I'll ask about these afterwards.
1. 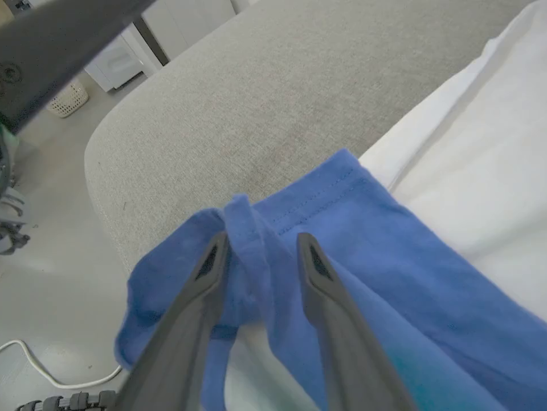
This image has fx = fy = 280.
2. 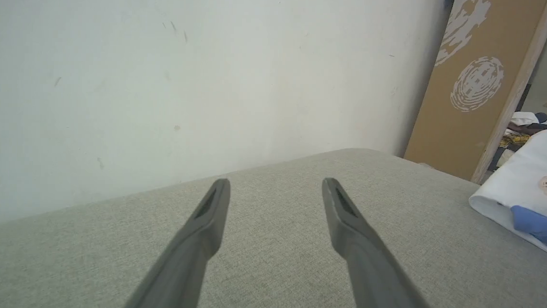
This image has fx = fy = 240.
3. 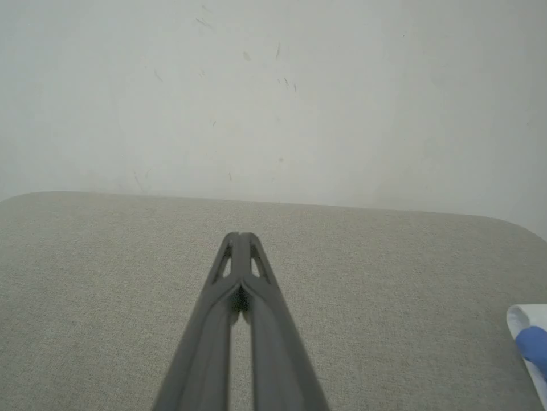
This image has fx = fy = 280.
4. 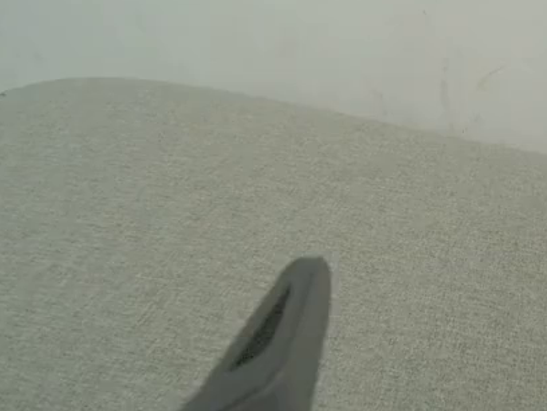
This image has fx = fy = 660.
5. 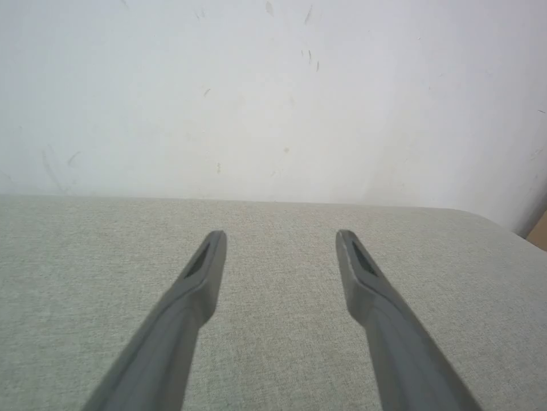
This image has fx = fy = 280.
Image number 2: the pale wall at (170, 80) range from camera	40.5 cm
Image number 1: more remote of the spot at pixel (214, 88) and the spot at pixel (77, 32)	the spot at pixel (214, 88)
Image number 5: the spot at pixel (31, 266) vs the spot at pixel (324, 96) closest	the spot at pixel (31, 266)
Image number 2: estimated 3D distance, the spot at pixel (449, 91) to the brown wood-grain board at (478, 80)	8.7 cm
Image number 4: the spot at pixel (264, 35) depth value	63.5 cm
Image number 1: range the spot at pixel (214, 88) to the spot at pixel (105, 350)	63.5 cm
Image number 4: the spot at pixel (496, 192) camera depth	35.4 cm
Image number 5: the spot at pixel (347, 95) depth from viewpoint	51.4 cm
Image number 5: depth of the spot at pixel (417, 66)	51.2 cm
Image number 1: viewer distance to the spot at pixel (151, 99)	32.7 cm
